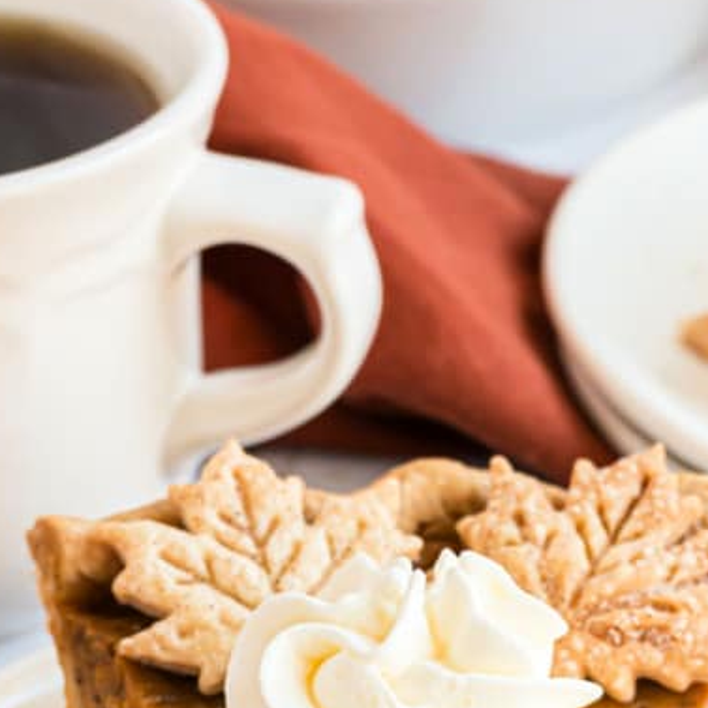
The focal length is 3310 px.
Does the surface at (543, 436) appear closer to the camera than the surface at (502, 515) in this picture? Answer in JSON.
Answer:
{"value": false}
dist the surface at (502, 515) to the rust orange napkin at (427, 265), in centimetres? Answer in JSON.
Answer:
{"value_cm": 10.7}
which of the surface at (160, 586) and the rust orange napkin at (427, 265) does the camera see from farther away
Answer in JSON.
Answer:
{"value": "rust orange napkin at (427, 265)"}
So how far away from us is the surface at (77, 74) in this picture, in centimetres? Answer in JSON.
Answer:
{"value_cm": 53.2}
